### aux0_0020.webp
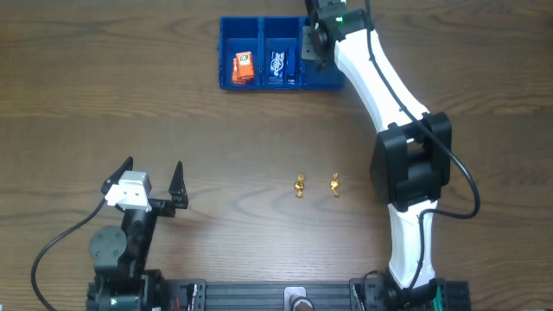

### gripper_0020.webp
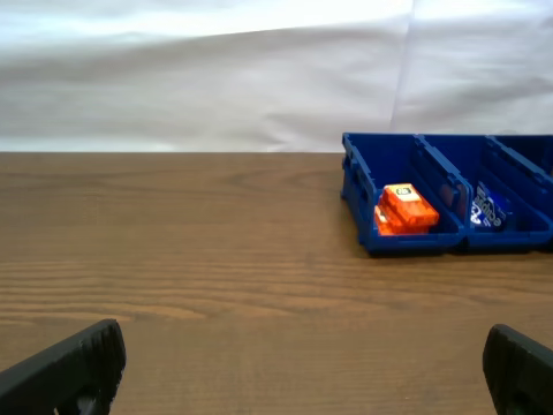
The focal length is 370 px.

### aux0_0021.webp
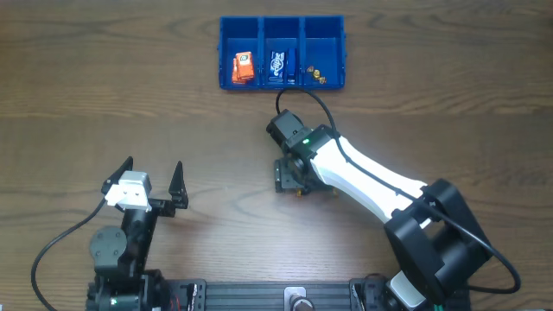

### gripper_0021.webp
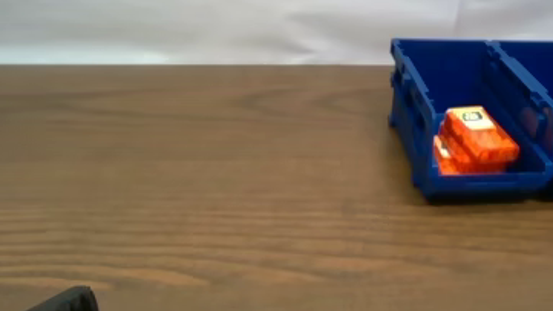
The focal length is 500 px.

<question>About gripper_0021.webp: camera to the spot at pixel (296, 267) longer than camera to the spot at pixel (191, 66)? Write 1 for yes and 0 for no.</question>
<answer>0</answer>
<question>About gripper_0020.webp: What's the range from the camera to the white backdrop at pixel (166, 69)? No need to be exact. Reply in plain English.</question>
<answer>The white backdrop at pixel (166, 69) appears at a camera distance of 542 millimeters.</answer>
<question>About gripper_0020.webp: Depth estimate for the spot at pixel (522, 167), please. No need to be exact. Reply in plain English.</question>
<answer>The picture puts the spot at pixel (522, 167) at a depth of 406 millimeters.</answer>
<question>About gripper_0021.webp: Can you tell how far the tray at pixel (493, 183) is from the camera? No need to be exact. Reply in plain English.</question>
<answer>Seen from the camera, the tray at pixel (493, 183) lies at a depth of 359 millimeters.</answer>
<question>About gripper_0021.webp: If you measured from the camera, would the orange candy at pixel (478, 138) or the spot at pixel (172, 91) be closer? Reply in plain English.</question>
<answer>The nearer to the camera, of the orange candy at pixel (478, 138) and the spot at pixel (172, 91), is the orange candy at pixel (478, 138).</answer>
